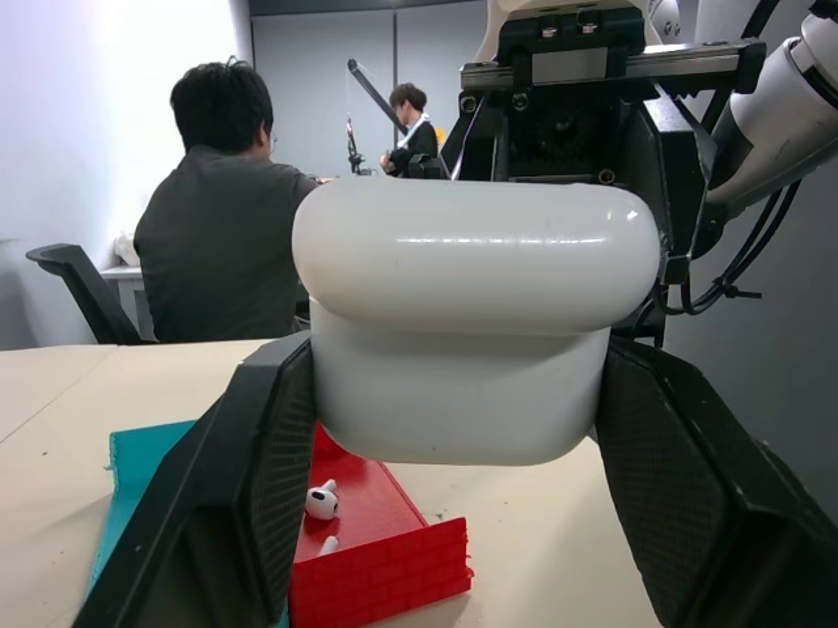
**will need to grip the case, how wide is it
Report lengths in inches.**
Around 1.9 inches across.

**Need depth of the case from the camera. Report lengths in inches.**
About 3.0 inches.

